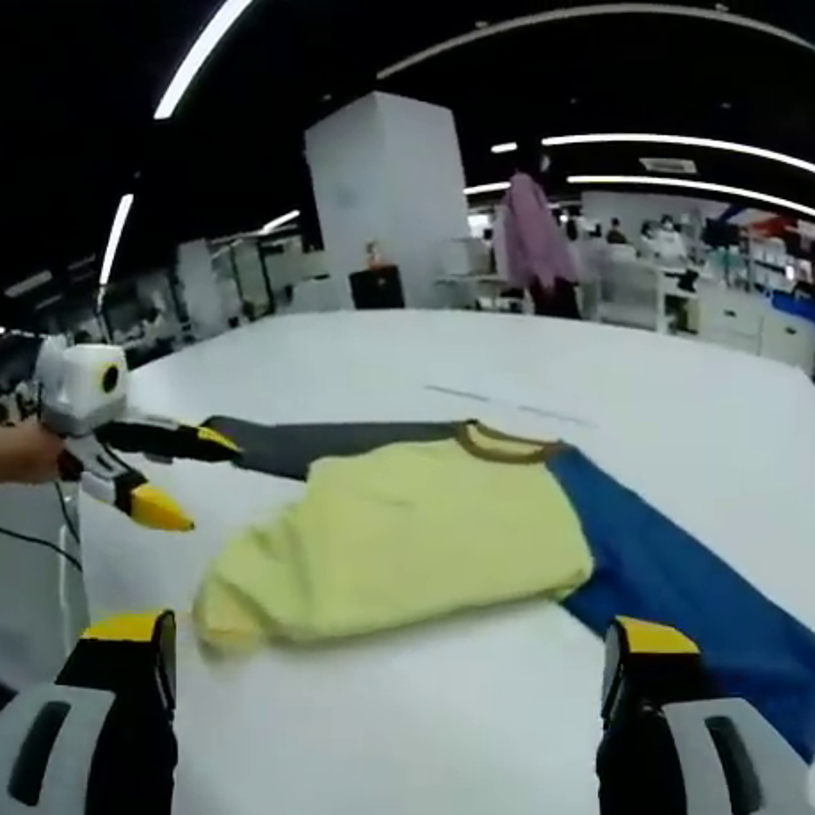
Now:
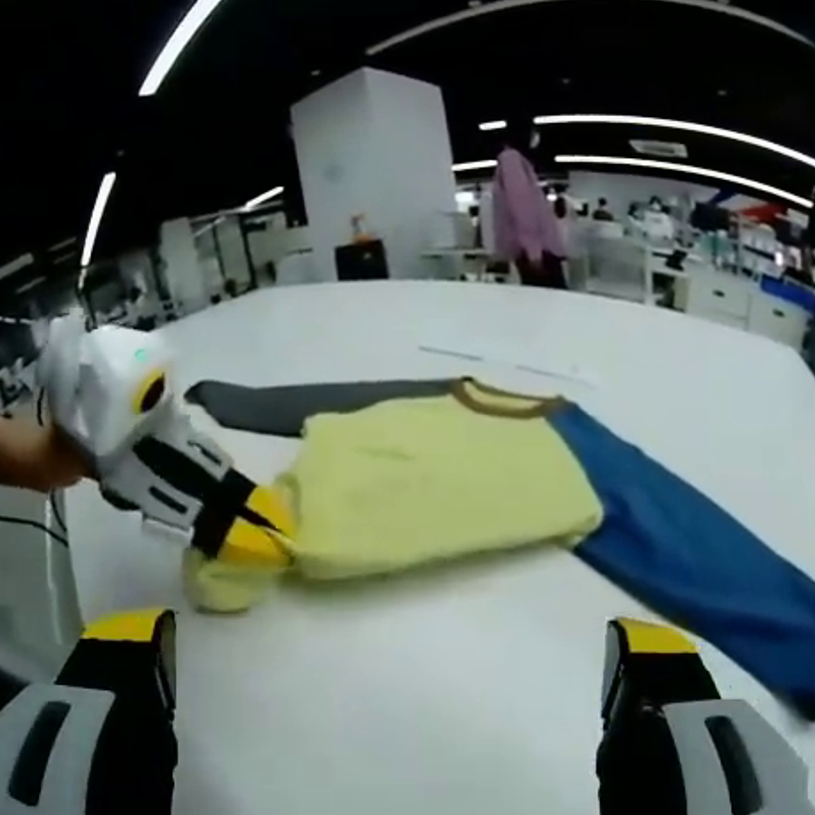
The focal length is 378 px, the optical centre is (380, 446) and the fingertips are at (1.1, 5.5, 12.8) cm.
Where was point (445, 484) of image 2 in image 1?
[441, 536]
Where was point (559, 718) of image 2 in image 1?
[551, 747]
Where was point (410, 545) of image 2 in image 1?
[405, 597]
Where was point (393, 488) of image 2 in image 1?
[392, 538]
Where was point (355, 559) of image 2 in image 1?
[351, 611]
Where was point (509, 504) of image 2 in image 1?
[502, 556]
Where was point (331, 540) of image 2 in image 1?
[329, 590]
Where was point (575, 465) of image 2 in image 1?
[571, 514]
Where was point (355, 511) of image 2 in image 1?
[352, 561]
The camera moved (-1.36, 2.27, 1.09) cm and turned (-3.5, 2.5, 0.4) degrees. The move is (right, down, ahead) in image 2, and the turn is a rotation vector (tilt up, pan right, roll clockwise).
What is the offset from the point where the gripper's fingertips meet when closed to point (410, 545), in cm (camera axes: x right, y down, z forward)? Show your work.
Same point in image 1: (405, 597)
Lens distortion: too large to triangulate
Depth ≈ 23.0 cm
Right of the camera ≈ 1.8 cm
Down from the camera ≈ 6.2 cm
Offset = (right, down, depth) - fingertips = (1.8, 6.2, 23.0) - (1.1, 5.5, 12.8) = (0.7, 0.7, 10.2) cm
Would closing now pinch that exact spot? no
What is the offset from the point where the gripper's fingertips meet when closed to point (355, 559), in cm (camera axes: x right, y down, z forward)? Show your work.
Same point in image 1: (351, 611)
Lens distortion: too large to triangulate
Depth ≈ 21.9 cm
Right of the camera ≈ -1.5 cm
Down from the camera ≈ 6.8 cm
Offset = (right, down, depth) - fingertips = (-1.5, 6.8, 21.9) - (1.1, 5.5, 12.8) = (-2.6, 1.3, 9.1) cm
Would closing now pinch that exact spot? no
